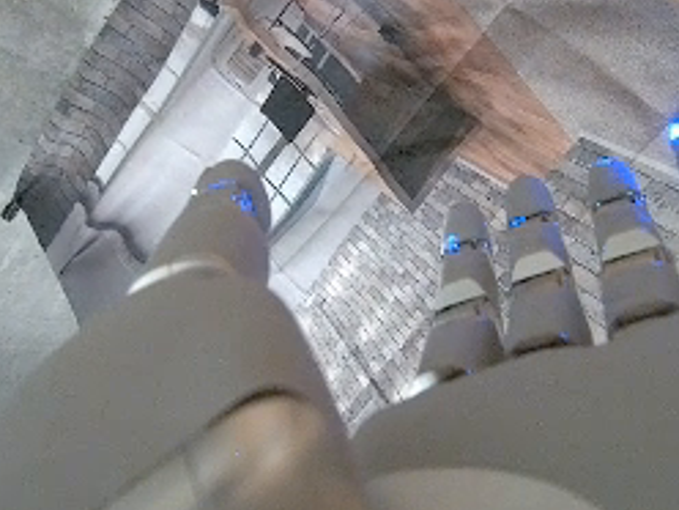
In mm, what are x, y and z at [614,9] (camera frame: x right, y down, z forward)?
(278, -227, 577)

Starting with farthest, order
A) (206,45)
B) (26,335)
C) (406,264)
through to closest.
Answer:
(26,335)
(206,45)
(406,264)

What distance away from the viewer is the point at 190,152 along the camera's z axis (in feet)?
2.96

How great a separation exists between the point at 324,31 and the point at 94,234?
1.659 ft

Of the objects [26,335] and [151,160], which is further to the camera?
[26,335]

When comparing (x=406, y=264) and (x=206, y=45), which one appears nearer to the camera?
(x=406, y=264)

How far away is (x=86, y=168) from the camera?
105.6 cm

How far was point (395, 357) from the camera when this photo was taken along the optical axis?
2.291 ft

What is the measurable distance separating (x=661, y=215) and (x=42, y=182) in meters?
1.02

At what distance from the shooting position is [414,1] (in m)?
0.71

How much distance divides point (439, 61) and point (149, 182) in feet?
1.61

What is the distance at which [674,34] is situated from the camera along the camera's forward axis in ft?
1.78

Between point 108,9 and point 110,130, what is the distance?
20.3 centimetres

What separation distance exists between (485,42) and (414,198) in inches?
7.13

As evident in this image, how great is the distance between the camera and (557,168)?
0.60 meters

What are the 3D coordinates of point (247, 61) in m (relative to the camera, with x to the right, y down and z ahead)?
(-0.125, -0.248, 0.830)

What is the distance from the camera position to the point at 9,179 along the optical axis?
1190 mm

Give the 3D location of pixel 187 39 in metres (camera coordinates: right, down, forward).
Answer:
(-0.241, -0.319, 0.962)

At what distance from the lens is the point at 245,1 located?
86.9cm

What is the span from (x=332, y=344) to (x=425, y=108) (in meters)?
0.28

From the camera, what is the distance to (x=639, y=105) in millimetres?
559

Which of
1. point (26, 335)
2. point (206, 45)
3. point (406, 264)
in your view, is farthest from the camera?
point (26, 335)
